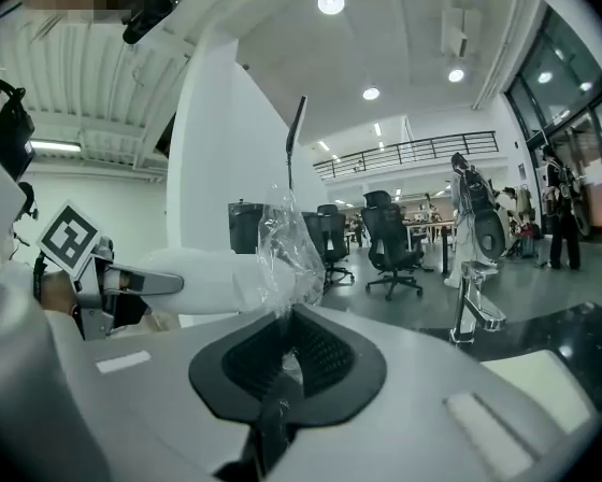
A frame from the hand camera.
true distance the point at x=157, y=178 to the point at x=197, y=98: 349 cm
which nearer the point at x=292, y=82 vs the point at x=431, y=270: the point at x=431, y=270
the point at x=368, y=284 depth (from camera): 197 cm
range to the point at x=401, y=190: 551 cm
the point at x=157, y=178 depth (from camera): 267 cm
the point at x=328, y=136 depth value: 650 cm
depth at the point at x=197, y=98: 52 cm
